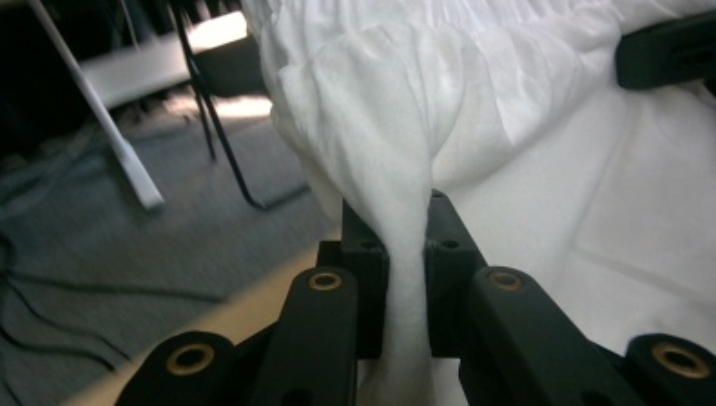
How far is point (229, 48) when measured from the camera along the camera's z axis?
129.4cm

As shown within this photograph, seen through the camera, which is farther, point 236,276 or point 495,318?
point 236,276

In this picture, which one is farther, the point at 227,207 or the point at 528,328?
the point at 227,207

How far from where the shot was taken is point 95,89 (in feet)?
4.759

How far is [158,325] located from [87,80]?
3.092 ft

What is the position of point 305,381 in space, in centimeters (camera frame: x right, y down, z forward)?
(-0.7, 2.4, 5.3)

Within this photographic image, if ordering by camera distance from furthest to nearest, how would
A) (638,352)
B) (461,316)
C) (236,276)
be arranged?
1. (236,276)
2. (461,316)
3. (638,352)

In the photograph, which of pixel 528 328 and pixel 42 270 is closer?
pixel 528 328

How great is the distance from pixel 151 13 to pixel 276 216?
113.4 centimetres

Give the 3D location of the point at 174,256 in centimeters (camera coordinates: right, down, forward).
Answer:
(-59.2, 17.3, 126.2)

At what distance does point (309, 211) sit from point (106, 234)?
2.347 feet

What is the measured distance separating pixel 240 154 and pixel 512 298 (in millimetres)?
1647

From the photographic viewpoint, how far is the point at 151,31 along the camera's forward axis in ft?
5.703

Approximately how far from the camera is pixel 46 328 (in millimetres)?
1108

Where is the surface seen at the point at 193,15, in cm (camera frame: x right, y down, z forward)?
(-76.4, -86.8, 181.3)

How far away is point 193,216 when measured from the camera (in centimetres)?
138.4

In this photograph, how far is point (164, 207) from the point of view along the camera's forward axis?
4.688 feet

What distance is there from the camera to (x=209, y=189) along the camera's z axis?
1478mm

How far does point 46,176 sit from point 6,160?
209 millimetres

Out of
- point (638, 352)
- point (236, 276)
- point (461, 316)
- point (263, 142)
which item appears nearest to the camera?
point (638, 352)

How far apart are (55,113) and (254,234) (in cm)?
116.5

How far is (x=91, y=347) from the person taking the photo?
105.8 cm

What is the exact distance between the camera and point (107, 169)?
64.29 inches
